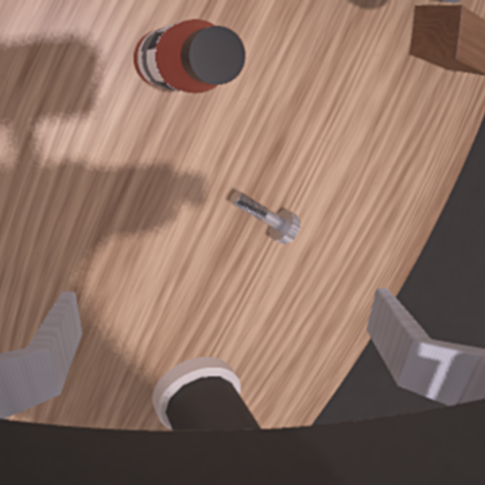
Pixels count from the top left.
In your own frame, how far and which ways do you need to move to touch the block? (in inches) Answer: Approximately 8.7 inches right, 4.3 inches up and 9.5 inches forward.
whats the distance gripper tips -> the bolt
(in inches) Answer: About 9.3 inches.
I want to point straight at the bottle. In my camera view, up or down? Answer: I'd say up.
